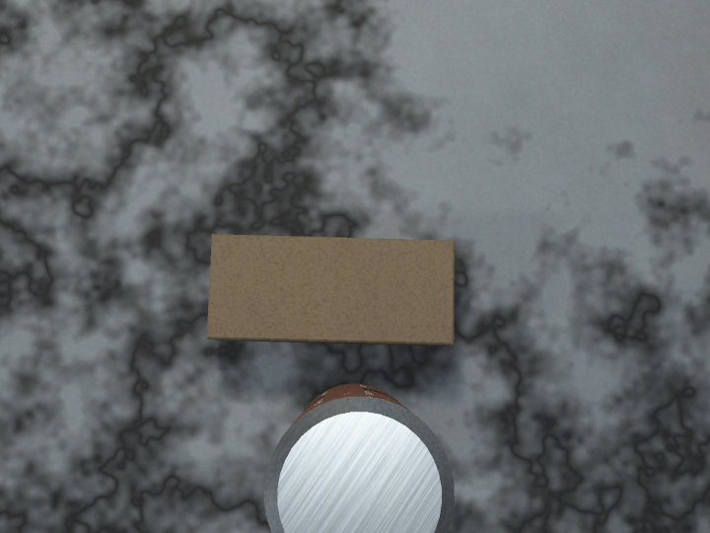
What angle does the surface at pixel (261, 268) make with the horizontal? About 0 degrees.
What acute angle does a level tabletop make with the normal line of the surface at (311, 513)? About 90 degrees.
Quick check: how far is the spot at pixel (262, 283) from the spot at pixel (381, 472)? About 13.1cm.
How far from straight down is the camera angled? About 7 degrees.
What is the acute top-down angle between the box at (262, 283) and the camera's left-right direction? About 1 degree.
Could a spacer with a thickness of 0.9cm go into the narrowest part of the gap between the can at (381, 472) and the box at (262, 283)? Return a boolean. True
